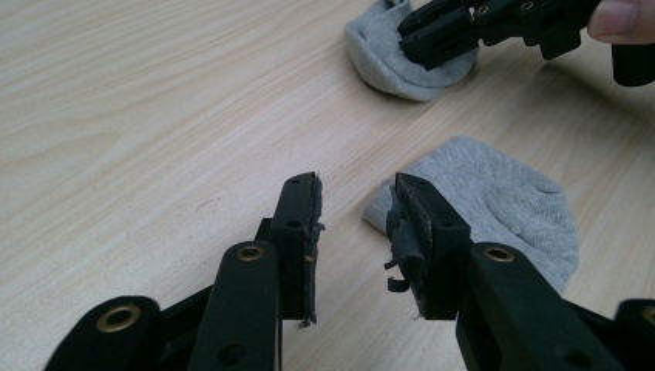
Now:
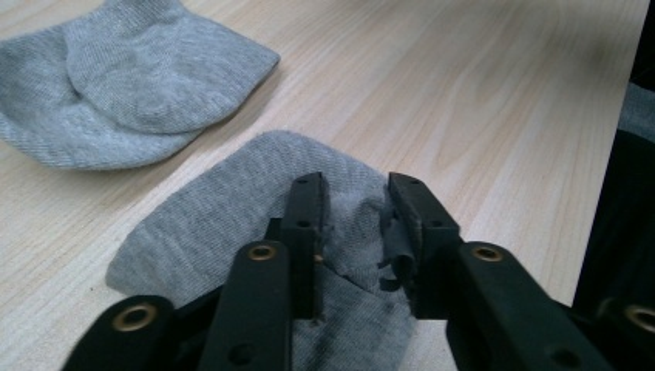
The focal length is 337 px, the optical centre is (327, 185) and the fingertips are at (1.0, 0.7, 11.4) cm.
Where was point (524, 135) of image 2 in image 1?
[632, 171]
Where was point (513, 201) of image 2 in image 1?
[624, 217]
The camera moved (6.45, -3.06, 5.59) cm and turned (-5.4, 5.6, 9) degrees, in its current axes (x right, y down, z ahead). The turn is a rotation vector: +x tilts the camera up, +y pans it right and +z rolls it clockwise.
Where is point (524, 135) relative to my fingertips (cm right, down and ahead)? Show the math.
Same point in image 1: (632, 171)
Lens distortion: small
With the camera's turn undone = (632, 171) rotated by (5.4, -5.6, -9) degrees = (573, 99)
Shift in x = 573 - 524 = 49 px
Pixels from centre = 573 - 327 = 246 px
Depth = (focal length · move right - pixels from centre · move ahead) / shift = (337 · 6.45 - 246 · 5.59) / 49 = (2173.65 - 1375.14) / 49 = 798.51 / 49 = 16.3 cm
Right of the camera = (x - centre x) · depth / focal length = (524 - 327) · 16.3 / 337 = 9.5 cm
Down from the camera = (y - centre y) · depth / focal length = (135 - 185) · 16.3 / 337 = -2.4 cm
From the fingertips = (right, down, depth) - fingertips = (9.5, -2.4, 16.3) - (1.0, 0.7, 11.4) = (8.5, -3.1, 4.9) cm
Would the fingertips close on that exact spot? no
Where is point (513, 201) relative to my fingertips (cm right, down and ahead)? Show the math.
Same point in image 1: (624, 217)
Lens distortion: small
With the camera's turn undone = (624, 217) rotated by (5.4, -5.6, -9) degrees = (569, 143)
Shift in y = 143 - 201 = -58 px
Pixels from centre = 143 - 185 = -42 px
Depth = (focal length · move down - pixels from centre · move ahead) / shift = (337 · (-3.06) - (-42) · 5.59) / (-58) = (-1031.22 - (-234.78)) / (-58) = -796.44 / (-58) = 13.7 cm
Right of the camera = (x - centre x) · depth / focal length = (513 - 327) · 13.7 / 337 = 7.6 cm
Down from the camera = (y - centre y) · depth / focal length = (201 - 185) · 13.7 / 337 = 0.7 cm
From the fingertips = (right, down, depth) - fingertips = (7.6, 0.7, 13.7) - (1.0, 0.7, 11.4) = (6.6, 0.0, 2.3) cm
Would the fingertips close on that exact spot? no
